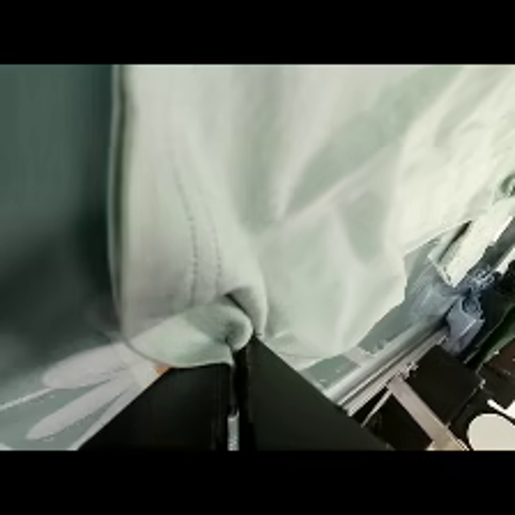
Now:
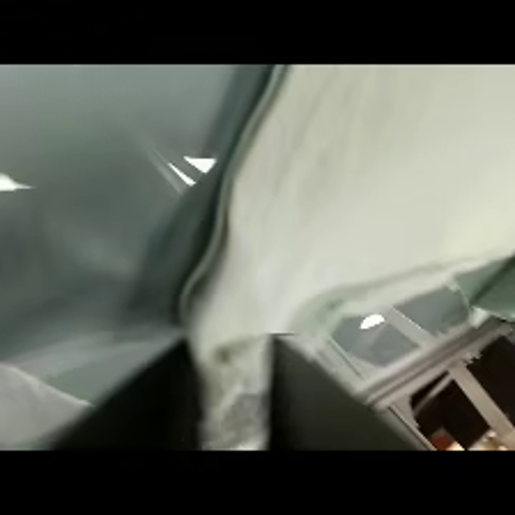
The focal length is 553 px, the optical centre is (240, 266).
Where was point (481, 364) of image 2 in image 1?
[417, 376]
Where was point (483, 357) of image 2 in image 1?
[419, 369]
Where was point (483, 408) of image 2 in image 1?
[423, 425]
